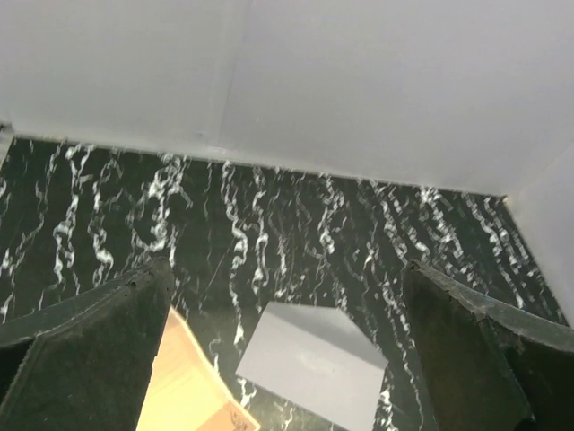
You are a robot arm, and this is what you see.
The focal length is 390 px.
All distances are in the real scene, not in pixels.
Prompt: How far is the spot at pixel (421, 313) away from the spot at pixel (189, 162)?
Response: 69.1 cm.

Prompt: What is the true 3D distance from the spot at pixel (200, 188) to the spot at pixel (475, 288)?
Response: 59.5 cm.

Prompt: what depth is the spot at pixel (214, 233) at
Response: 68.7 cm.

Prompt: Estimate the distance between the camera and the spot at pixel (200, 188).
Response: 73.6 cm.

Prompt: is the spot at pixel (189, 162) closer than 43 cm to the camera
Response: No.

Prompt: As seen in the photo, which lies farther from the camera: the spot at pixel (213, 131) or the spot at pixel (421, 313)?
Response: The spot at pixel (213, 131).

